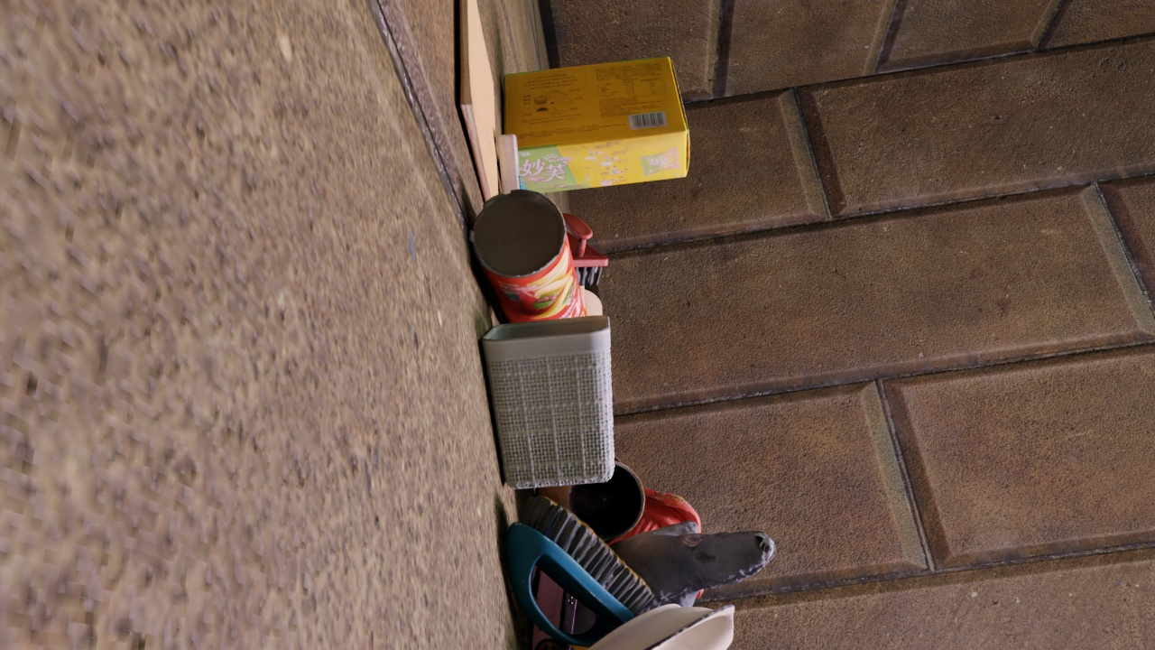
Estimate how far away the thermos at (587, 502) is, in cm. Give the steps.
Opposite edges: (543, 488), (615, 540)
True size parallel to the image plane ≈ 7.6 cm
Size in pixels = sqrt((615 - 543)^2 + (540 - 488)^2) = 89 px
Focal length ≈ 830 px
Distance = focal length * true size / size in pixels = 830 * 7.6 / 89 = 70.9 cm
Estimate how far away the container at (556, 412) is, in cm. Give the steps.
Opposite edges: (545, 320), (545, 488)
True size parallel to the image plane ≈ 12.4 cm
Size in pixels = 488 - 320 = 168 px
Distance = focal length * true size / size in pixels = 830 * 12.4 / 168 = 61.3 cm
